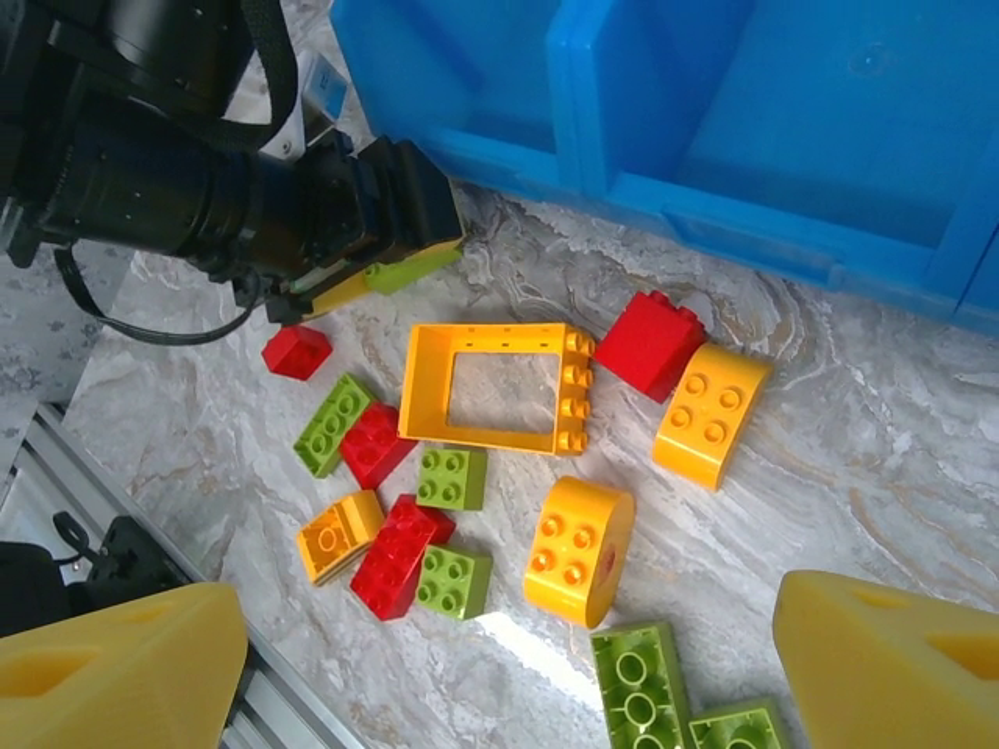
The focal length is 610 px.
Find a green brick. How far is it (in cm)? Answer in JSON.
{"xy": [453, 589], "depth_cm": 31.2}
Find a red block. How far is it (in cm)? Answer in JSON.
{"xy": [653, 339], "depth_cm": 27.5}
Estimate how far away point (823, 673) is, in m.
0.081
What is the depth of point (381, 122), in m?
0.334
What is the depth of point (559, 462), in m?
0.319
